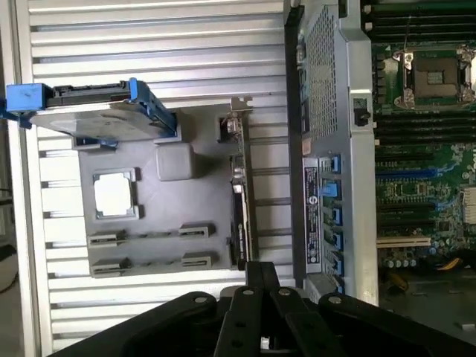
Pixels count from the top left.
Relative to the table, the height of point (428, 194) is 0.8 in.
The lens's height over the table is 14.9 in.
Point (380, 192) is 0.8 in above the table.
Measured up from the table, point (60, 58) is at 0.0 in.
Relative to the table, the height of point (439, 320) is 5.1 in.
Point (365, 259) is 6.8 in above the table.
